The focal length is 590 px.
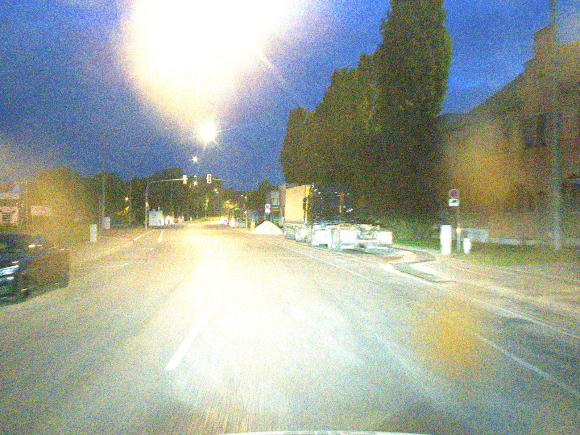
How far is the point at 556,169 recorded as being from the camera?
22878mm

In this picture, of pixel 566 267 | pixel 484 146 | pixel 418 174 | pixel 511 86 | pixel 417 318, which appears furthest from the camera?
pixel 418 174

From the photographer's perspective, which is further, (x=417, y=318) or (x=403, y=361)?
(x=417, y=318)

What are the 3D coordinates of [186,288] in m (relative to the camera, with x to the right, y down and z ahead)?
(-2.46, 1.60, 13.99)

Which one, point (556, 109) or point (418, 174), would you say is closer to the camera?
point (556, 109)

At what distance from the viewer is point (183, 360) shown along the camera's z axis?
6.53m

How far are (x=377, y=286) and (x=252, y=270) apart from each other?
17.7 ft

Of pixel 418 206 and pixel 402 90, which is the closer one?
pixel 418 206

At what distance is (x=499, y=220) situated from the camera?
31771 millimetres

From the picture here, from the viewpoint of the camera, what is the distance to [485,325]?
896cm

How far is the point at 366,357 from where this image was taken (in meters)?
6.59

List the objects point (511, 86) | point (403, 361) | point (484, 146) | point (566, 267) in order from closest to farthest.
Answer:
1. point (403, 361)
2. point (566, 267)
3. point (484, 146)
4. point (511, 86)

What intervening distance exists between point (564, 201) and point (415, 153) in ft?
54.4

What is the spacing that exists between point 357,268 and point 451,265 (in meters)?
3.23

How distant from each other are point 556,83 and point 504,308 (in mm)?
19172

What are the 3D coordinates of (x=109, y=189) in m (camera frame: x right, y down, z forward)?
(-24.04, -3.64, 78.43)

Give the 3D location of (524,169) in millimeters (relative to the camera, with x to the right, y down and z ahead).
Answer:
(11774, -2286, 29228)

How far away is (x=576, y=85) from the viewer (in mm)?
24542

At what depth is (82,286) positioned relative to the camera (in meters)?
15.6

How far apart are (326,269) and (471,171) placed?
61.8 feet

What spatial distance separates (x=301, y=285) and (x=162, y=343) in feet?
22.6

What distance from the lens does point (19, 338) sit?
8404 millimetres

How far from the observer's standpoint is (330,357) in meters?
6.69
